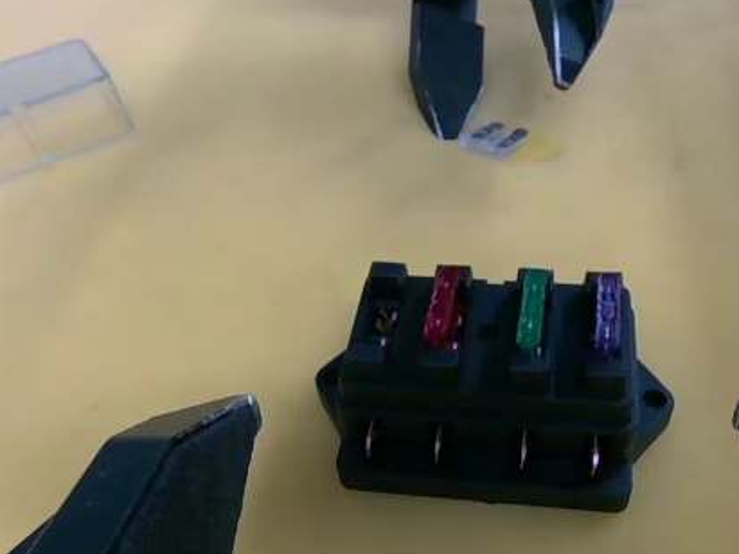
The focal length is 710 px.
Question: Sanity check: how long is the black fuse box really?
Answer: 8.0 centimetres

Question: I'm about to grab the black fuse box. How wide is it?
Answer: 4.6 centimetres

